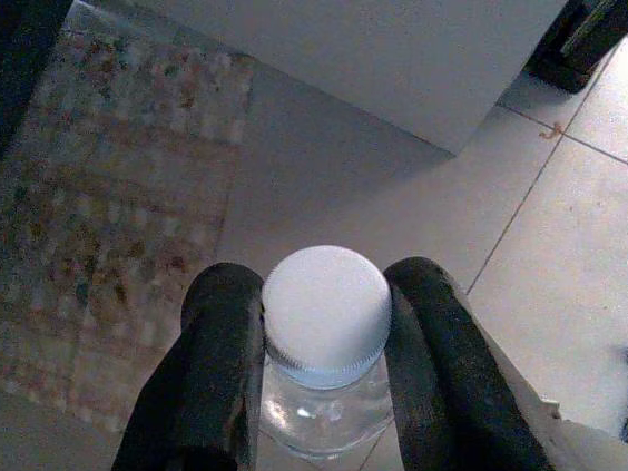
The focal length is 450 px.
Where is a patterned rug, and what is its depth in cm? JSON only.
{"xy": [118, 164], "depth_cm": 70.8}
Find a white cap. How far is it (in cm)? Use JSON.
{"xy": [326, 297], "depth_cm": 9.1}
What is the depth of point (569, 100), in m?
0.599
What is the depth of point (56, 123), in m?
0.726
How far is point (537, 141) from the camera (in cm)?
60.1
